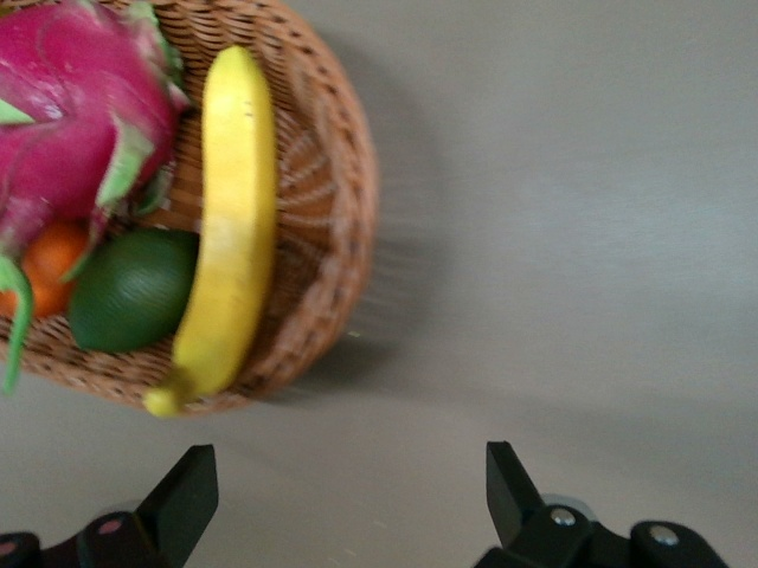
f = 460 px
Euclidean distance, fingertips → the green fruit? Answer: The separation between the fingertips and the green fruit measures 0.163 m.
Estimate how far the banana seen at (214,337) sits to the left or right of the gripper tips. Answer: Measured sideways from the fingers, the position of the banana seen at (214,337) is 0.077 m left.
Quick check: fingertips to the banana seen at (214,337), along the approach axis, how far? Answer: To be level with the banana seen at (214,337), the gripper must still advance 0.083 m.
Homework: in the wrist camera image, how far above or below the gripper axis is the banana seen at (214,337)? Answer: In the end effector frame, the vertical misalignment between the approach axis and the banana seen at (214,337) is 0.023 m up.
